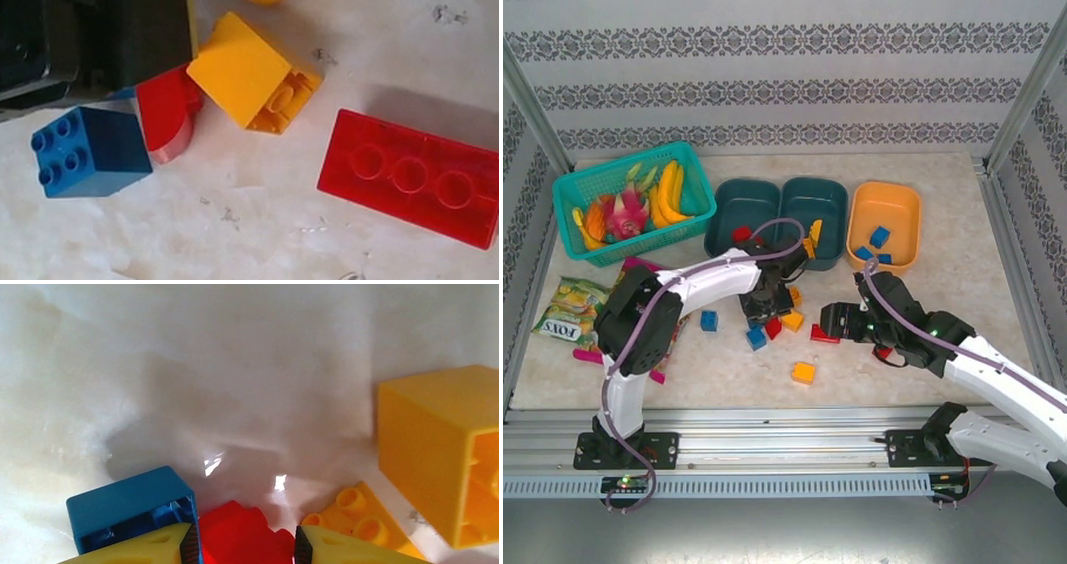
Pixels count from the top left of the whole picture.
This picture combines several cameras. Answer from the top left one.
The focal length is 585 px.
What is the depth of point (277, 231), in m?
0.248
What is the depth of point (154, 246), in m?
0.275
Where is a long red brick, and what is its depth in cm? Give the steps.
Pixel: (415, 176)
Edge pixels: (403, 220), (429, 133)
Size in the image = √((429 − 403)² + (220 − 133)²) = 91 px
Physical size ≈ 3.1 cm
Distance from the camera = focal length × physical size / size in the image = 585 × 3.1 / 91 = 19.9 cm
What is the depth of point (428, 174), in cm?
20.1
